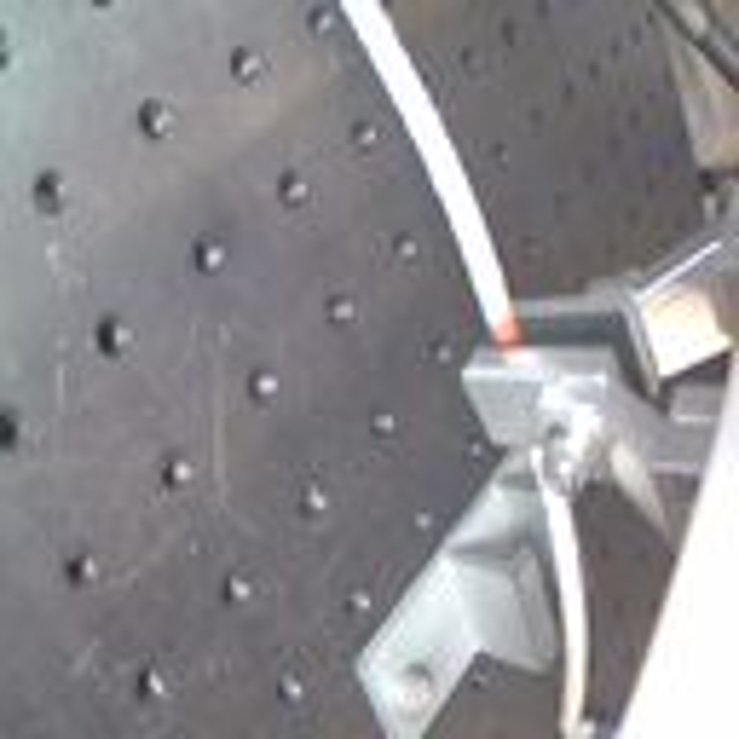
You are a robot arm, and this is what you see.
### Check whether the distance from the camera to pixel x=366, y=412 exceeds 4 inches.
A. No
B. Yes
B

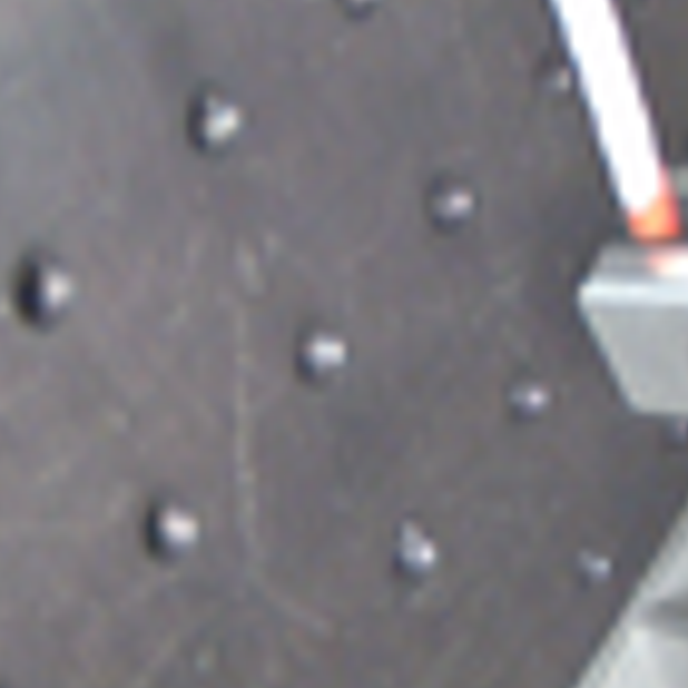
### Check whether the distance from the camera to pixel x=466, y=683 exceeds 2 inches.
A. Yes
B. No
A

